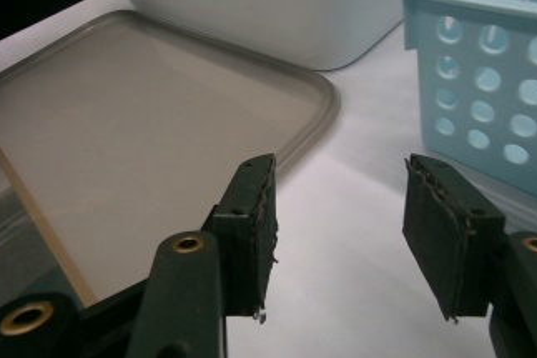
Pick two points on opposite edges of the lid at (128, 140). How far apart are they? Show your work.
True span ≈ 17.4 cm
Edge pixels: (23, 204), (266, 58)
Span in the image = sqrt((266 - 23)^2 + (204 - 58)^2) = 283 px
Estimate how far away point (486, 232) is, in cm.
6.7
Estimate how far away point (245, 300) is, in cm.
7.4
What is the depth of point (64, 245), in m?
0.18
